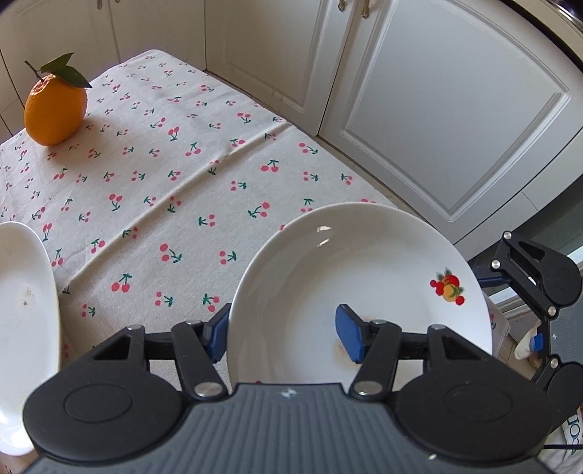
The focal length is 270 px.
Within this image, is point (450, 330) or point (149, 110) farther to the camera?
point (149, 110)

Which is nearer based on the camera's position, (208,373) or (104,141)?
(208,373)

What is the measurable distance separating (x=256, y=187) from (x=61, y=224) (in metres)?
0.18

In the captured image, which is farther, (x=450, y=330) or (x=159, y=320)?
(x=159, y=320)

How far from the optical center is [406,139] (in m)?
0.66

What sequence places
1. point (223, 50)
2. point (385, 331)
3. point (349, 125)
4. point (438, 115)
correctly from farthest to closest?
point (223, 50) → point (349, 125) → point (438, 115) → point (385, 331)

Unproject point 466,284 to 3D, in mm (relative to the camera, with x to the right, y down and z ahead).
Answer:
(128, 28, 163)

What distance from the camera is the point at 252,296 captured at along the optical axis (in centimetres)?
14.2

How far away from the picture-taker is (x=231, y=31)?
29.92 inches

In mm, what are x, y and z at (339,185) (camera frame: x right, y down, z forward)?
(44, -52, 230)

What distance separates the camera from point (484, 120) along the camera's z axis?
1.509ft

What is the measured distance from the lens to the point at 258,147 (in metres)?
0.24

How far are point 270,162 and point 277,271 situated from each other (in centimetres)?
11.6

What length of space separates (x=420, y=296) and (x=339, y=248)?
0.07 meters

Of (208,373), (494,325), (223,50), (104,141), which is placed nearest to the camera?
(208,373)

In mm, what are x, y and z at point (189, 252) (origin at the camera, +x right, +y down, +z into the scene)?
(-71, 5, 184)

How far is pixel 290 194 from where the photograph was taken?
219mm

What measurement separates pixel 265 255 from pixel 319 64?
0.75 meters

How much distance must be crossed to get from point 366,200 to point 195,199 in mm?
142

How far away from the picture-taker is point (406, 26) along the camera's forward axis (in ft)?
1.39

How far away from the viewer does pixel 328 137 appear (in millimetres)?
861

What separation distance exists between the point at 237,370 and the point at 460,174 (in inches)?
28.96

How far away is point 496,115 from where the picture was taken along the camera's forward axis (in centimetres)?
42.6
